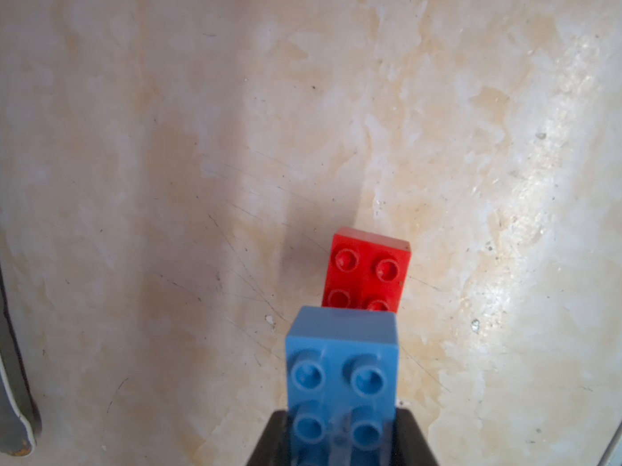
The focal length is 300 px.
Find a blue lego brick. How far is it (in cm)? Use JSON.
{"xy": [341, 344], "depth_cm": 7.9}
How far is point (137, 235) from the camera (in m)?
0.223
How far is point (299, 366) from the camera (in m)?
0.078
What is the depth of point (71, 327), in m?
0.255
